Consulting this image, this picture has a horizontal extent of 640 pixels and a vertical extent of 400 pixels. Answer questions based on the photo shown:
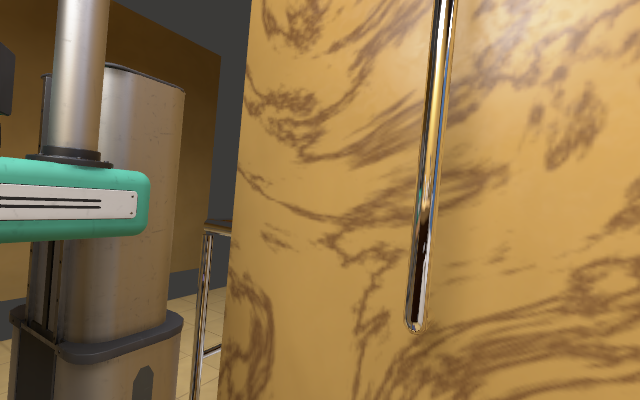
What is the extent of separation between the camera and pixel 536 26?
484 mm

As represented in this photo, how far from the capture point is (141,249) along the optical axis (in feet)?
1.888

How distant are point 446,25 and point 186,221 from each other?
387.0cm

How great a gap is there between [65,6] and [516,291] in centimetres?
68.5

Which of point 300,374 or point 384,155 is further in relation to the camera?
point 300,374

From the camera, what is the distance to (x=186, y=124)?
148.95 inches

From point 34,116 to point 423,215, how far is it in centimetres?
325.6

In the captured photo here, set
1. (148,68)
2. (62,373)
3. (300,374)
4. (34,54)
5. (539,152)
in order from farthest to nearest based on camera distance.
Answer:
(148,68) > (34,54) > (300,374) > (62,373) > (539,152)

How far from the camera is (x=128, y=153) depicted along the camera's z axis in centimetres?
54.3

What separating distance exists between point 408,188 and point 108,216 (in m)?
0.436

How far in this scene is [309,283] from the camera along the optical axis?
0.664m

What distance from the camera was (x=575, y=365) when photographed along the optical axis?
0.449 meters

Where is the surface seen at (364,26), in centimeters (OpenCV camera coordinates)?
(8.1, -31.4, 62.2)

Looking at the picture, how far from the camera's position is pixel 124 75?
531 mm

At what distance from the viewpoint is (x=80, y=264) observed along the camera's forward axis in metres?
0.527

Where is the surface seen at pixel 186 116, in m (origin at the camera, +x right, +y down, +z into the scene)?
(-1.468, -0.918, 3.774)

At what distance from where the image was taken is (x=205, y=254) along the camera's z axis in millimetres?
1086

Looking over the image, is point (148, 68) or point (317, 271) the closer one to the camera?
point (317, 271)

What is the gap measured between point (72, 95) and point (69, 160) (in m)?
0.080

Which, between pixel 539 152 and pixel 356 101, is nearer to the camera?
pixel 539 152

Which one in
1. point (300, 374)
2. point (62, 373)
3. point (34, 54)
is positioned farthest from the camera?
point (34, 54)

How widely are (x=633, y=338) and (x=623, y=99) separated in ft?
0.975

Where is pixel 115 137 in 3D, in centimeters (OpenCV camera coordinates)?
(-31.6, -9.6, 53.0)
